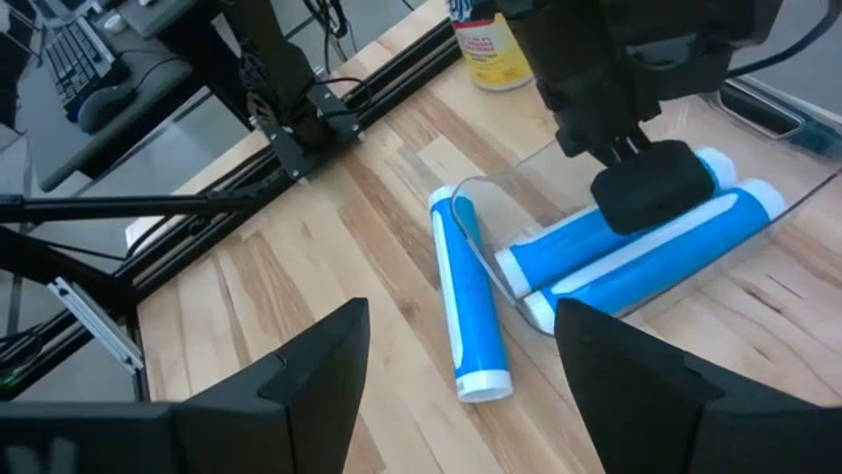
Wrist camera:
Do I correct left or right to get aligned with the blue tube seen at (641, 269)? -> right
From where this photo was taken, how far away is the blue tube seen at (641, 269)? Roughly is fine. -> 35 cm
